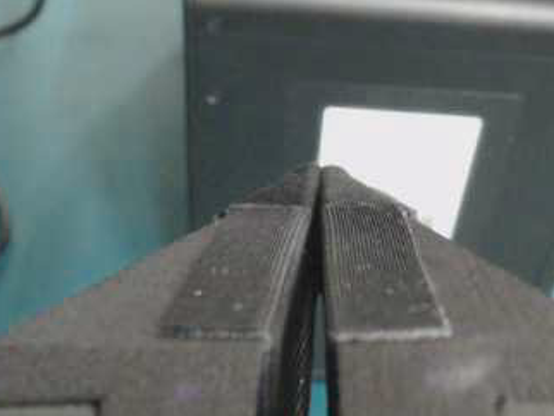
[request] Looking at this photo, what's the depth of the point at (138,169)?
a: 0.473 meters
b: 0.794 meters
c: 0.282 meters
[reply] a: 0.473 meters
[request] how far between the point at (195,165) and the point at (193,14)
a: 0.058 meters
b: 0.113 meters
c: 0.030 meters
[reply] a: 0.058 meters
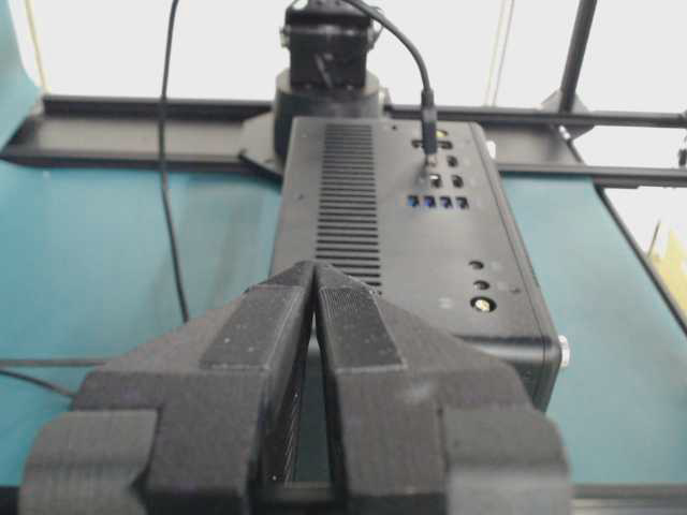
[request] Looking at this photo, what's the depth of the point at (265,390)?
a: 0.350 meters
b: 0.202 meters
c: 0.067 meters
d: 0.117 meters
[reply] c: 0.067 meters
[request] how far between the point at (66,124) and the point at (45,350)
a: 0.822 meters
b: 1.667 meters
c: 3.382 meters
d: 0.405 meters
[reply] d: 0.405 meters
